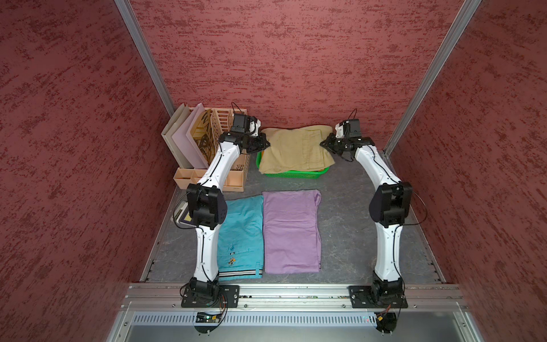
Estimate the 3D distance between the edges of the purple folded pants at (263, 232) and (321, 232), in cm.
25.4
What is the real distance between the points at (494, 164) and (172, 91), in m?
1.28
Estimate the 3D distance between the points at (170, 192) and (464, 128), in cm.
130.3
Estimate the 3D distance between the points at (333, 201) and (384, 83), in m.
0.60
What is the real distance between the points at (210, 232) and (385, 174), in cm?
54.7
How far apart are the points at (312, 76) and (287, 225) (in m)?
0.67
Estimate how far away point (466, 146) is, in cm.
74.6
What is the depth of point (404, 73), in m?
0.91
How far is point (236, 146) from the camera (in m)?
0.67
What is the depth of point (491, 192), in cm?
65.7
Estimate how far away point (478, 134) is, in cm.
70.3
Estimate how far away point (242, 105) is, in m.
1.04
